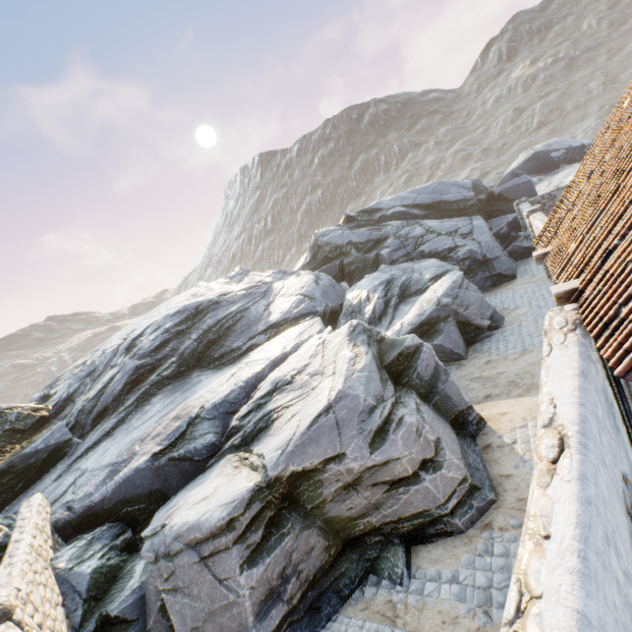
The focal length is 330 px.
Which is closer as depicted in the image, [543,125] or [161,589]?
[161,589]

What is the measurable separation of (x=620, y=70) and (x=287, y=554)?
3222 inches

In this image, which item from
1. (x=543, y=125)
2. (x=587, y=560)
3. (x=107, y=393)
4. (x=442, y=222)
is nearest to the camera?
(x=587, y=560)

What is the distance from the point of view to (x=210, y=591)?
208 inches

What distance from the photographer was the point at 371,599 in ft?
17.4

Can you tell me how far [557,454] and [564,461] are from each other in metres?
0.10

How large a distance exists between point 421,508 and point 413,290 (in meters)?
10.2

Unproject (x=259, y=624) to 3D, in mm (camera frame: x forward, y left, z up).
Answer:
(5014, 882, -4772)

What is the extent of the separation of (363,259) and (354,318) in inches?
284

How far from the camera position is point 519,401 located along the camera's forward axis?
26.5ft

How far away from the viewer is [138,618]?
20.9ft

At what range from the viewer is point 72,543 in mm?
7446

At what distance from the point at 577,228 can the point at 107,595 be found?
39.4ft

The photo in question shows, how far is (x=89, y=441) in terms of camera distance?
37.6ft

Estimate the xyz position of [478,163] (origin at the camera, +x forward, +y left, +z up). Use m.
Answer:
(55.99, -27.90, 26.15)

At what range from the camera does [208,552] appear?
17.7 ft

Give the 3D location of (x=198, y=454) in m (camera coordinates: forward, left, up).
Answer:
(8.24, 2.97, -3.51)

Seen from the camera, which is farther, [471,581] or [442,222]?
[442,222]

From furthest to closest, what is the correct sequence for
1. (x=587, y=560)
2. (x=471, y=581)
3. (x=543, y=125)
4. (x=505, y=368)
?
(x=543, y=125) > (x=505, y=368) > (x=471, y=581) > (x=587, y=560)

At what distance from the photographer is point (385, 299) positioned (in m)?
14.4

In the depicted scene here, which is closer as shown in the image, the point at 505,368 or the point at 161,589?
the point at 161,589

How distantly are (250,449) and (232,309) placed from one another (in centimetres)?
979

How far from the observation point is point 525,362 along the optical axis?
9496 millimetres
